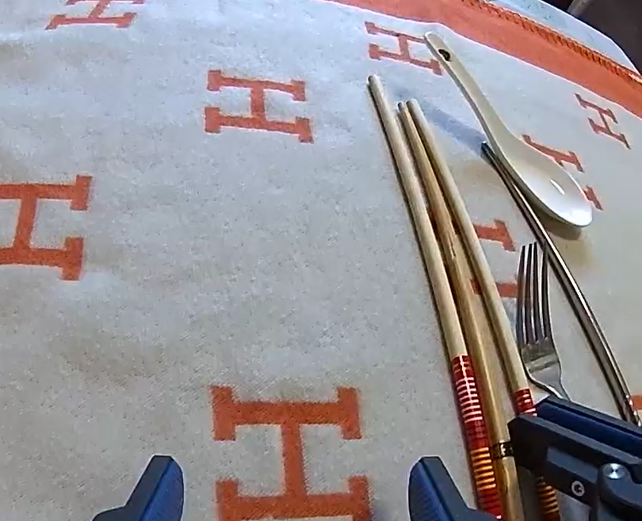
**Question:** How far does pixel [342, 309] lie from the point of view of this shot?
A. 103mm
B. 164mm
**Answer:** B

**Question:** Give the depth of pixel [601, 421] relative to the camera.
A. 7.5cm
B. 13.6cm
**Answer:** B

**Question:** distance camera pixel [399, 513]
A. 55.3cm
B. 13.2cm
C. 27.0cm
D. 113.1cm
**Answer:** B

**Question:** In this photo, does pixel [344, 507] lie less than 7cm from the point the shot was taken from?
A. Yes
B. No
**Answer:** B

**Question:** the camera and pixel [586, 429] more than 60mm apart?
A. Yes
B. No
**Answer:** A

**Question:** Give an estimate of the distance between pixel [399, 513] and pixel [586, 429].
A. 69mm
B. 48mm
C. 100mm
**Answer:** A

